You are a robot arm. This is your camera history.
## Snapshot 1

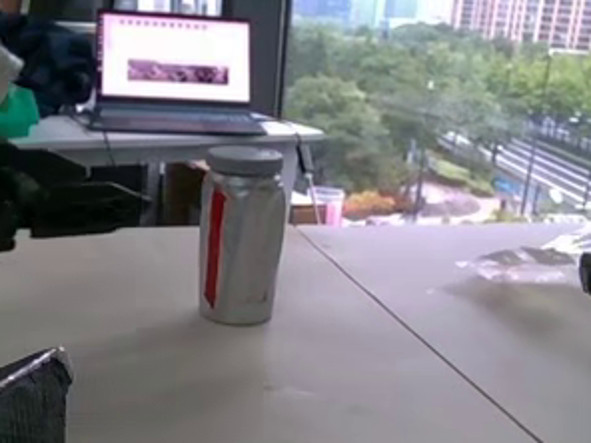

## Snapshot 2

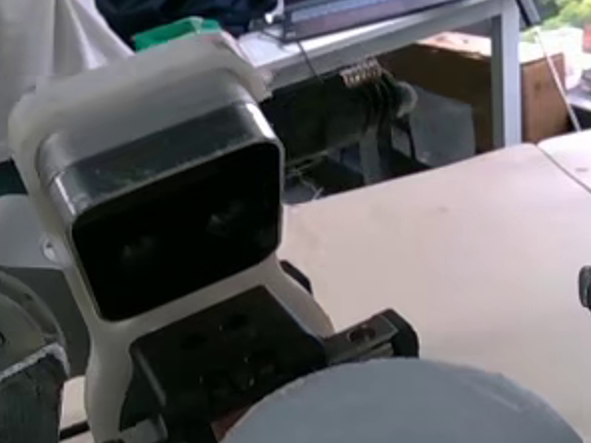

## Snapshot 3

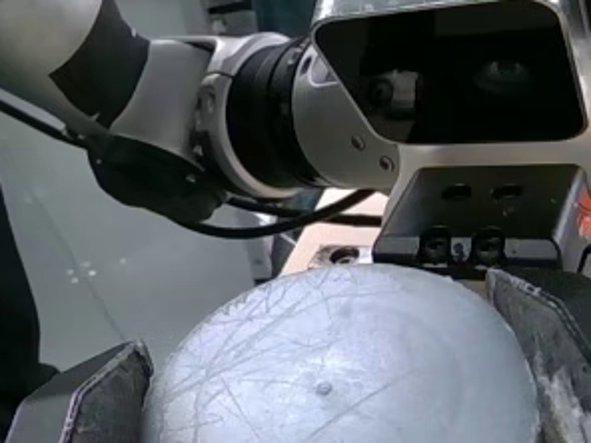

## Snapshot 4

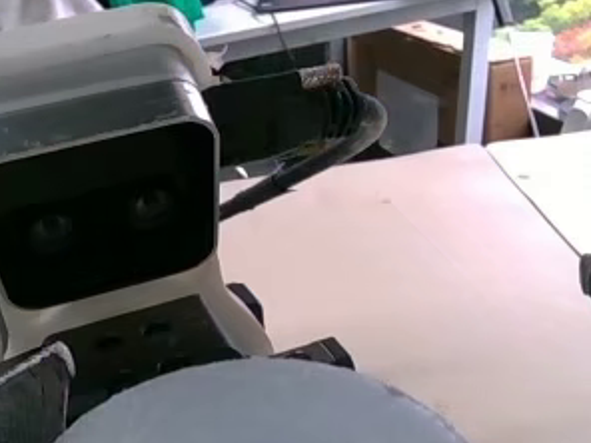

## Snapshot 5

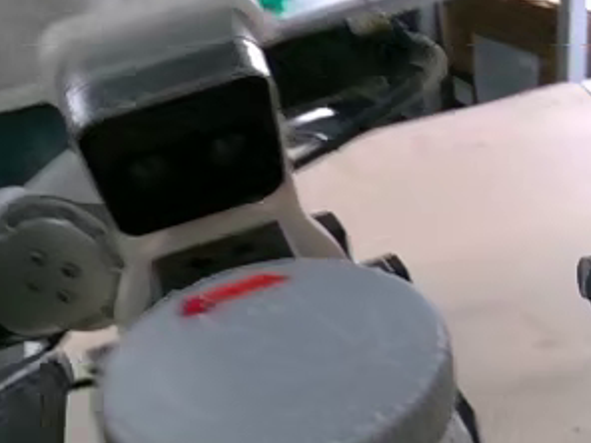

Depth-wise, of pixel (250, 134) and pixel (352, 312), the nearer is pixel (352, 312).
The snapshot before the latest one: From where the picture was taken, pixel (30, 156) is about 11 centimeters away.
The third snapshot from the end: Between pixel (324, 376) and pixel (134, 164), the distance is 25 centimeters.
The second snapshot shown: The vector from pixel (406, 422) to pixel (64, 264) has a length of 8 centimeters.
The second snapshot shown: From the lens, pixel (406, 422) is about 9 centimeters away.
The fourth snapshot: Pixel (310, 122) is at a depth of 17 centimeters.
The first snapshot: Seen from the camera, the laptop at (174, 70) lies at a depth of 172 centimeters.
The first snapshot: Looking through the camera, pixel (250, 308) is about 52 centimeters away.
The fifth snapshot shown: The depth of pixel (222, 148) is 15 centimeters.
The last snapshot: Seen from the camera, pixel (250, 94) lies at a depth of 15 centimeters.
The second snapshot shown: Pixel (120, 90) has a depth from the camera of 14 centimeters.
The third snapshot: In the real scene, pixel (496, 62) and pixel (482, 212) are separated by 3 centimeters, point to point.
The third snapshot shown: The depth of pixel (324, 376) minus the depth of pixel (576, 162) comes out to -7 centimeters.
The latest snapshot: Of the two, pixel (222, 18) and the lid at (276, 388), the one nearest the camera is the lid at (276, 388).
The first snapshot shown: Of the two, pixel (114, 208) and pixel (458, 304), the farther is pixel (458, 304).
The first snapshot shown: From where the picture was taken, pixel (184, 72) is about 173 centimeters away.
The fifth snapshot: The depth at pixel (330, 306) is 10 centimeters.
